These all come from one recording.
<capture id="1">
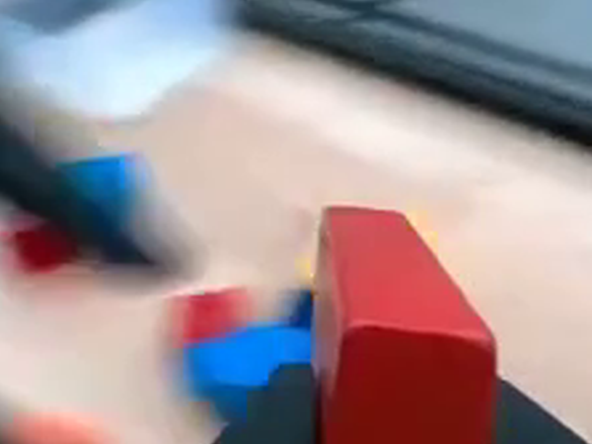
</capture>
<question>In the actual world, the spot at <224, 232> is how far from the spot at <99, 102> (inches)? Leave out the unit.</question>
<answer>6.5</answer>
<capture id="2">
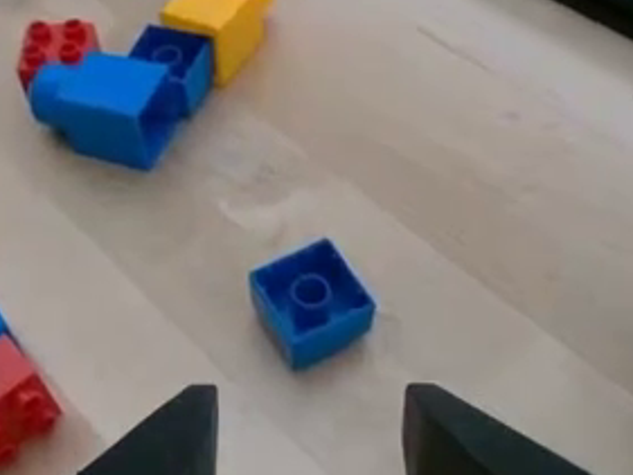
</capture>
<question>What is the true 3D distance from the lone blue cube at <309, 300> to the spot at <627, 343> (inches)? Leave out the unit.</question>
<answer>4.4</answer>
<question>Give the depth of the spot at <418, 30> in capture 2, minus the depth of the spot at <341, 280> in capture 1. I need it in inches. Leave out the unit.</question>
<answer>10.6</answer>
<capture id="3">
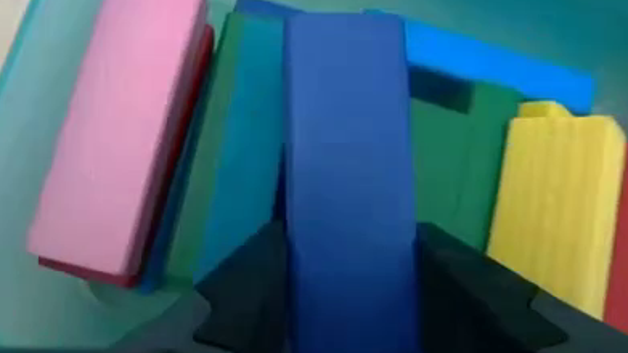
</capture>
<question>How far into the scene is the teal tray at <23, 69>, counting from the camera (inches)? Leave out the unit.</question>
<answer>4.1</answer>
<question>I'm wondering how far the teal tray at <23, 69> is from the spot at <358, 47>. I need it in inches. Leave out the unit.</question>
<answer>2.7</answer>
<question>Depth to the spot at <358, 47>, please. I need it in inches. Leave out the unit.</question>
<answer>3.9</answer>
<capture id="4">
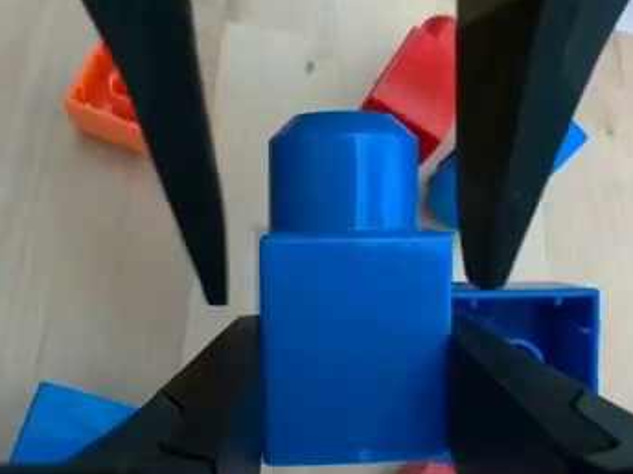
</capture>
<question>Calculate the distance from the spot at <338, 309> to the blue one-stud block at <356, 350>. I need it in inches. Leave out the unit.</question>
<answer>0.3</answer>
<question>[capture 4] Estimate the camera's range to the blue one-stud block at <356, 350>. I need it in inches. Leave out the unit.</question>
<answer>3.7</answer>
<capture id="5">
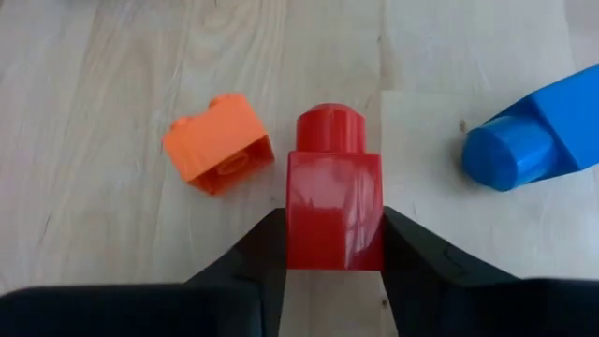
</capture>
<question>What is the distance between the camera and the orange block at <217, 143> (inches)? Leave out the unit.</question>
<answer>4.0</answer>
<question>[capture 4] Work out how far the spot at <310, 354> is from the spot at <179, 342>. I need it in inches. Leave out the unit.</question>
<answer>4.7</answer>
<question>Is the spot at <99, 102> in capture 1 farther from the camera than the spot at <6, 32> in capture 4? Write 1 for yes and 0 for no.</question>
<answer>1</answer>
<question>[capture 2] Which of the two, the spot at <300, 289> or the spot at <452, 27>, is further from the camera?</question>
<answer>spot at <452, 27></answer>
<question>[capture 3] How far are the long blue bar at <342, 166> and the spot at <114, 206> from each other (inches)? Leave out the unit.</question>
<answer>2.2</answer>
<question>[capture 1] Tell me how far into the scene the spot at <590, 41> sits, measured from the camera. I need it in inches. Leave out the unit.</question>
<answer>84.5</answer>
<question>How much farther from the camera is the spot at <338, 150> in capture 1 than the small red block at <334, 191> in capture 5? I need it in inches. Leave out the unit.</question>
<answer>15.9</answer>
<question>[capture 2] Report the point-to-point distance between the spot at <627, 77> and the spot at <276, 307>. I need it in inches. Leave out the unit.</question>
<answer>8.0</answer>
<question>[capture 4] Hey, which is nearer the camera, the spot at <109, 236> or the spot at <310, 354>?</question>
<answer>spot at <310, 354></answer>
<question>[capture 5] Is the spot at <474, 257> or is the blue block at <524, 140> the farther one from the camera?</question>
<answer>blue block at <524, 140></answer>
